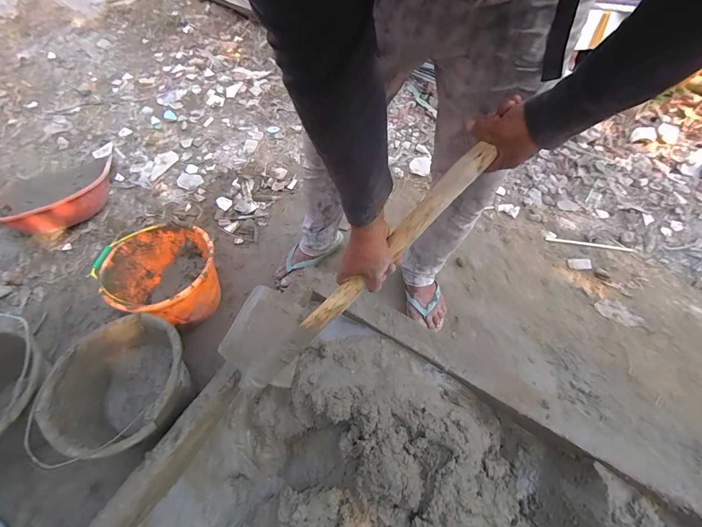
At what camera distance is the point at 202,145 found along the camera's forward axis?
4.862 feet

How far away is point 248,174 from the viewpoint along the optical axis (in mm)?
1386

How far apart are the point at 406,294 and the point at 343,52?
0.769 meters

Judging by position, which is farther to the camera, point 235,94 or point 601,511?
point 235,94

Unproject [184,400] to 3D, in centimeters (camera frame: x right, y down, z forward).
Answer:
(-44.7, 36.7, 93.2)

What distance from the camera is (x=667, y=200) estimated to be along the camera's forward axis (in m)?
1.181

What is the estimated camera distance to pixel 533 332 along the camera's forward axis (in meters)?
0.971

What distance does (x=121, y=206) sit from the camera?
1.326 m

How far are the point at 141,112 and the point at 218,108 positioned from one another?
0.368 metres

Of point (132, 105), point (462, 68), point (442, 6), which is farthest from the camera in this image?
point (132, 105)

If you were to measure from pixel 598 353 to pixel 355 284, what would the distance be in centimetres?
77.9

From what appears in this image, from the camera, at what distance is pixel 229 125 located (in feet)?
5.089

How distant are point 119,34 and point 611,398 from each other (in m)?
2.748

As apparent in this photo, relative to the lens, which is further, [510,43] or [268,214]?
[268,214]

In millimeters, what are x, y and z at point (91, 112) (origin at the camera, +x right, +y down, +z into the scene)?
(-1200, -698, 1605)

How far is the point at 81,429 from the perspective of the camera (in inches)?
29.58

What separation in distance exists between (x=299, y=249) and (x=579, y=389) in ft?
2.785

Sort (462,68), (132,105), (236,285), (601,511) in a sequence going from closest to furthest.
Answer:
1. (462,68)
2. (601,511)
3. (236,285)
4. (132,105)

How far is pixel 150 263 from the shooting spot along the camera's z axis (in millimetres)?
1059

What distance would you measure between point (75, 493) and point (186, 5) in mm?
2445

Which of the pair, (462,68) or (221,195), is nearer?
(462,68)

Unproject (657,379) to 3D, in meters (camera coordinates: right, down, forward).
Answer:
(0.785, 0.296, 0.892)

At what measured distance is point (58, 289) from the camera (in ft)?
3.728
